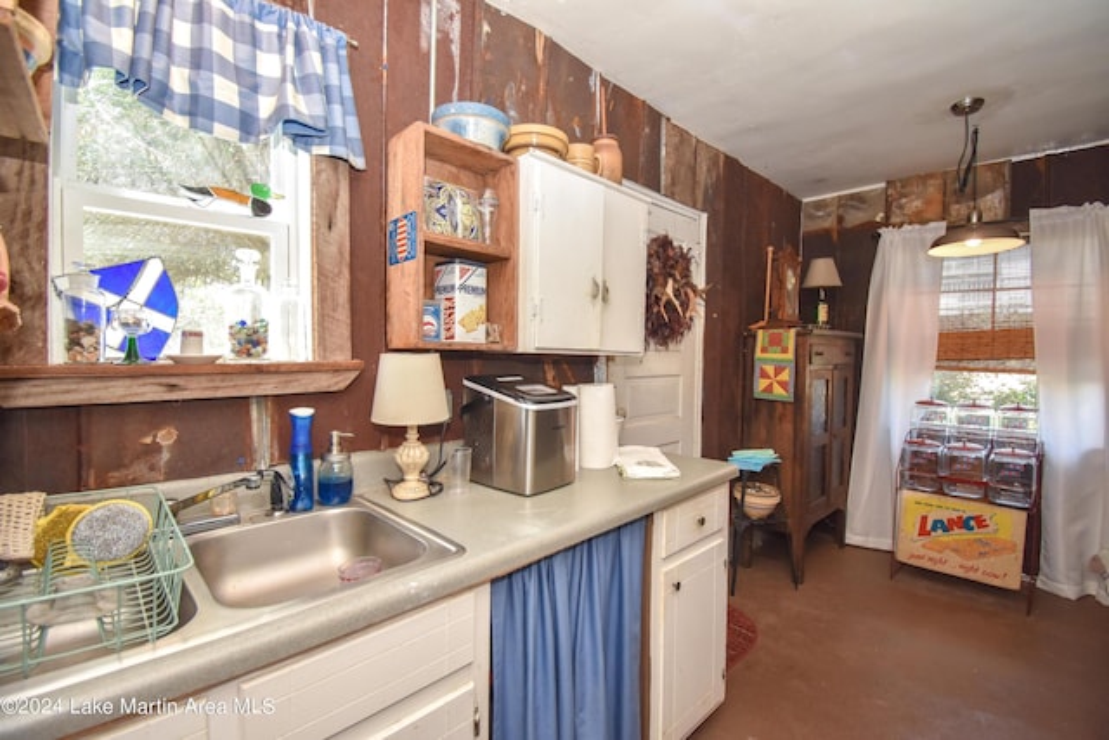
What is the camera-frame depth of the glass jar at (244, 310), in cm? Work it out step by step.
Edge pixels: (240, 247), (249, 360)
Actual size parallel to the image plane ≈ 29.7 cm
Size in the image = √((249 − 240)² + (360 − 247)²) = 113 px
Focal length ≈ 500 px
Depth = focal length × actual size / size in the image = 500 × 29.7 / 113 = 131.4 cm
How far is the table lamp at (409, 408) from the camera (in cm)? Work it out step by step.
Edge pixels: (412, 352), (408, 501)
Actual size parallel to the image plane ≈ 39.1 cm
Size in the image = √((412 − 408)² + (501 − 352)²) = 149 px
Depth = focal length × actual size / size in the image = 500 × 39.1 / 149 = 131.2 cm
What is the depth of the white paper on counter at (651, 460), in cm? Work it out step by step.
Edge pixels: (615, 465), (676, 465)
Actual size parallel to the image plane ≈ 20.4 cm
Size in the image = 676 − 615 = 61 px
Depth = focal length × actual size / size in the image = 500 × 20.4 / 61 = 167.2 cm
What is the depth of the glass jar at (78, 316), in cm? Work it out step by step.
Edge pixels: (75, 270), (90, 363)
Actual size parallel to the image plane ≈ 20.1 cm
Size in the image = √((90 − 75)² + (363 − 270)²) = 94 px
Depth = focal length × actual size / size in the image = 500 × 20.1 / 94 = 106.9 cm
